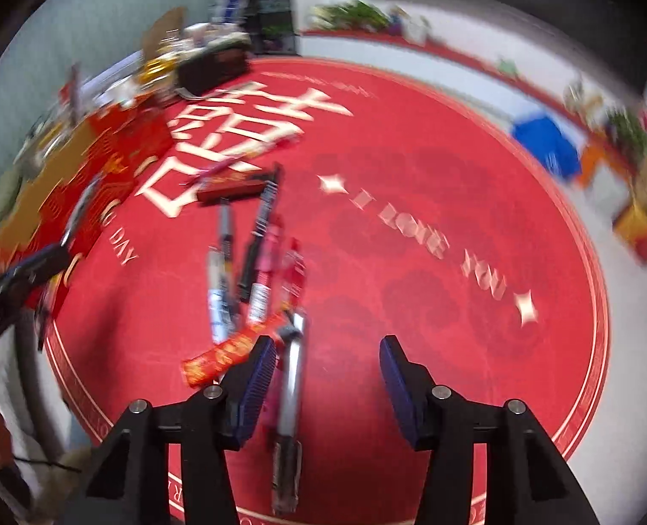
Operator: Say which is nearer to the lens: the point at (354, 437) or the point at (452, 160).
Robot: point at (354, 437)
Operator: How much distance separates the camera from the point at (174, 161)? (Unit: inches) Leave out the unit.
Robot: 10.8
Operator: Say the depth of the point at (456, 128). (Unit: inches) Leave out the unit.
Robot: 11.3
